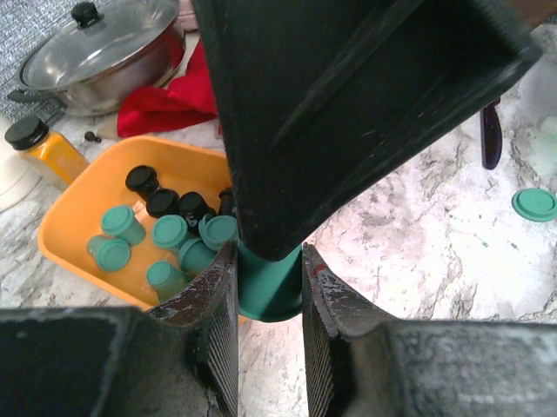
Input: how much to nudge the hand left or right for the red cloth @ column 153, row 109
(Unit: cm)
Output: left 17.5
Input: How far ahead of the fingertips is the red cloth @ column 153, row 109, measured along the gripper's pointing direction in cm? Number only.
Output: 34.6
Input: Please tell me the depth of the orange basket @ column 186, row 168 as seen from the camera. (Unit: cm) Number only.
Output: 39.4
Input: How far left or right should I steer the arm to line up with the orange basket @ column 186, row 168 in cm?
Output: left 9.9
